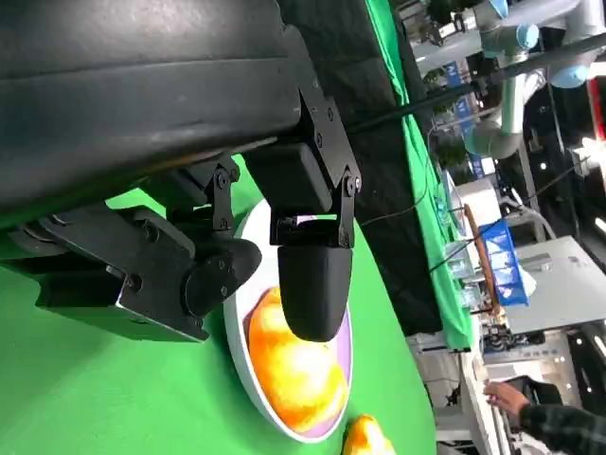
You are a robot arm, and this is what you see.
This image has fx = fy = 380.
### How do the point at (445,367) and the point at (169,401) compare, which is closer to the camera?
The point at (169,401)

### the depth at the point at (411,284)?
100.6 cm

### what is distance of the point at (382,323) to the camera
57.7 cm

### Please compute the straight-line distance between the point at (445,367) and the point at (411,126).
252.7 cm

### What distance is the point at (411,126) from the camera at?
90.7 cm

